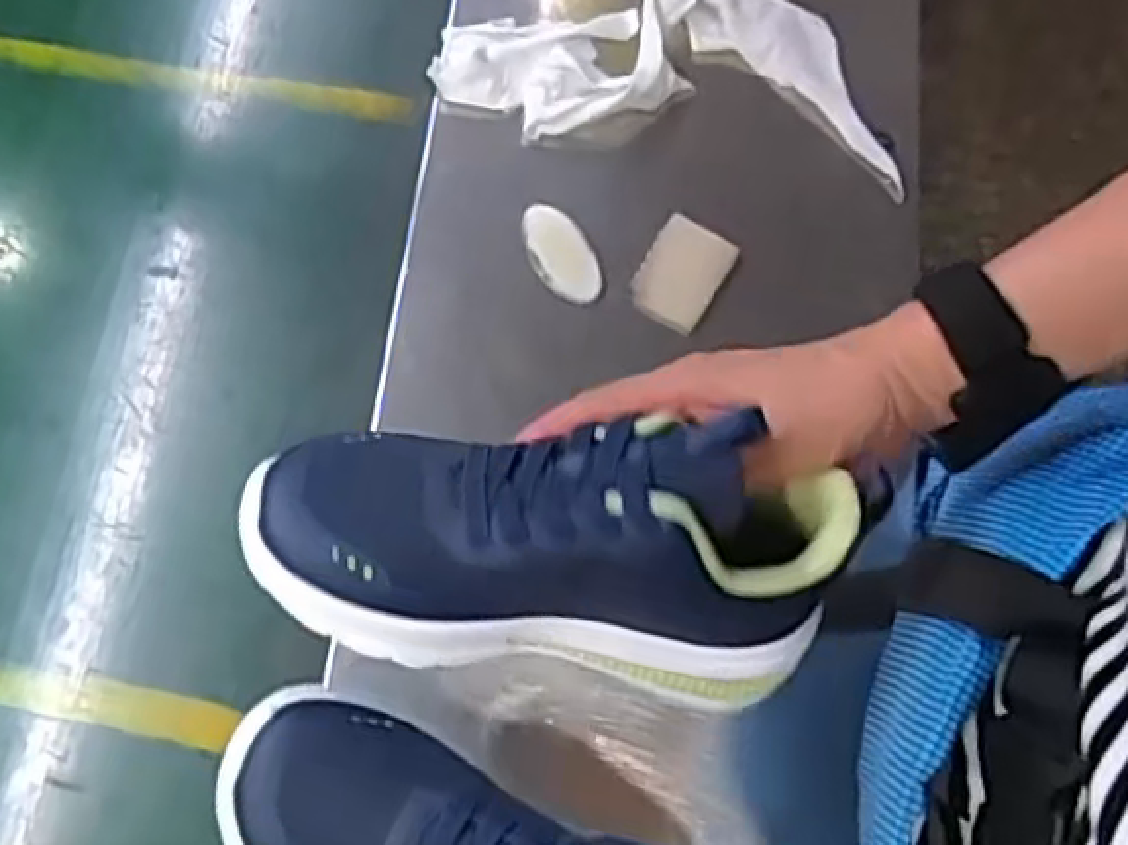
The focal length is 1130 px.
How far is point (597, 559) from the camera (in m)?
0.35
